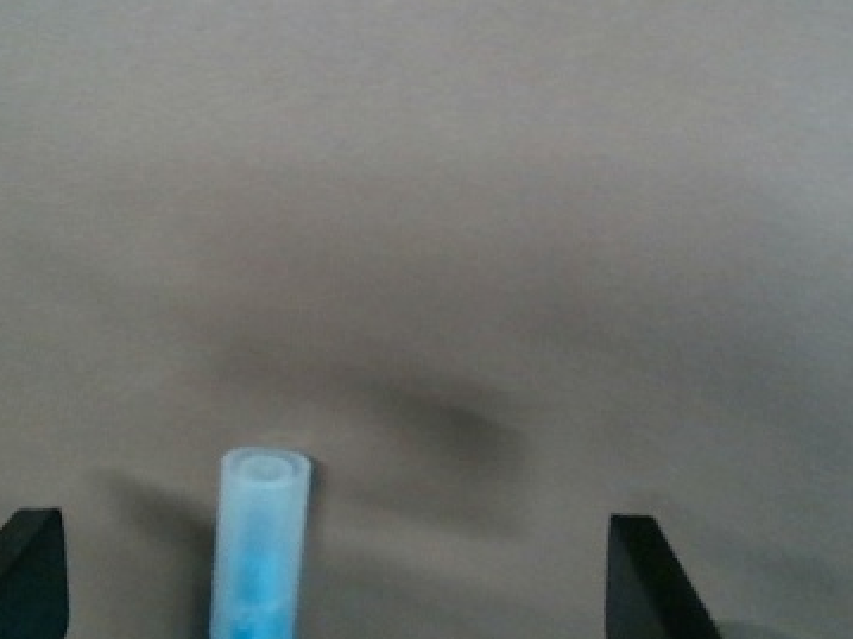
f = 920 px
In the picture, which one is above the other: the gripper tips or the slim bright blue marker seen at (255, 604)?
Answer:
The gripper tips.
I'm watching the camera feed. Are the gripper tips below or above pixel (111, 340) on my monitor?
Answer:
Below.
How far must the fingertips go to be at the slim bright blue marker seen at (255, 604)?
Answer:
2.2 cm.
